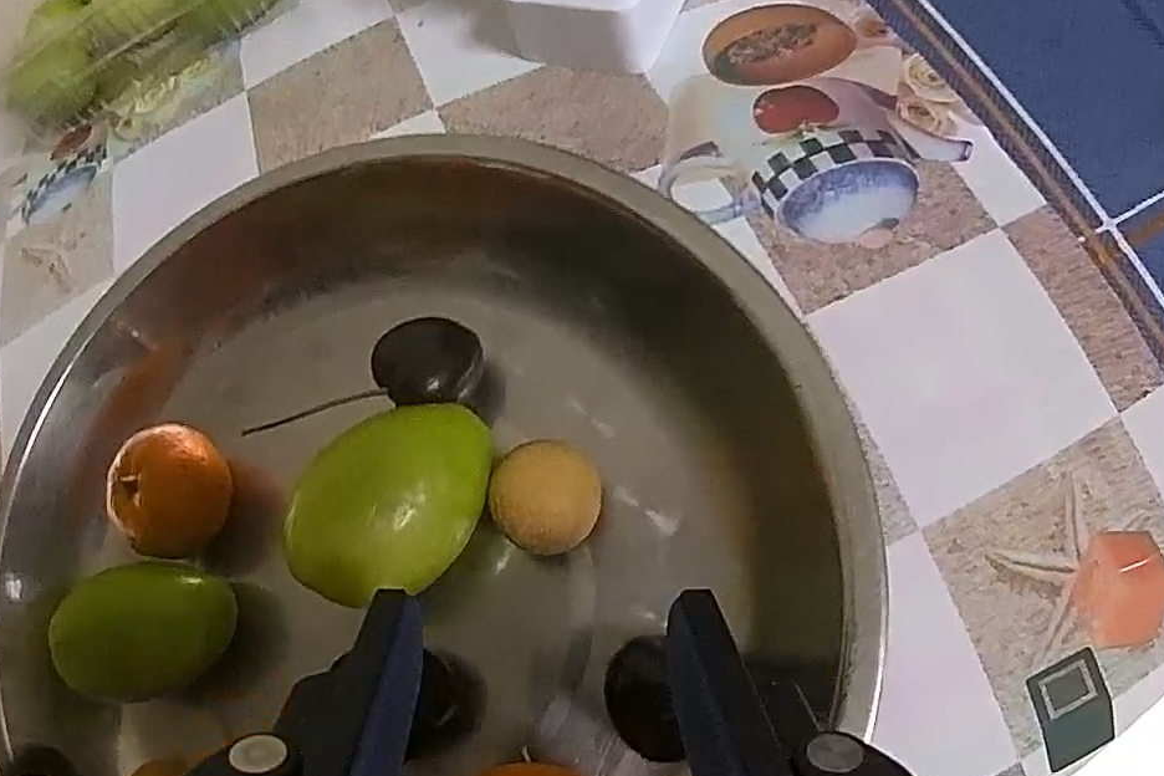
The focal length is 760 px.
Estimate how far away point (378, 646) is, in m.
0.100
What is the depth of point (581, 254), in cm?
18.7
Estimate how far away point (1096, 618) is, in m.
0.142
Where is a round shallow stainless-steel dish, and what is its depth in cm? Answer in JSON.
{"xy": [634, 338], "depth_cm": 18.6}
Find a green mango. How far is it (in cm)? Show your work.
Position in the image: (386, 506)
Endpoints: (337, 602), (436, 404)
Apparent span = sqrt((436 - 337)^2 + (602 - 404)^2) = 221 px
Real span: about 4.9 cm
Depth = focal length * real span / apparent span = 760 * 4.9 / 221 = 16.9 cm
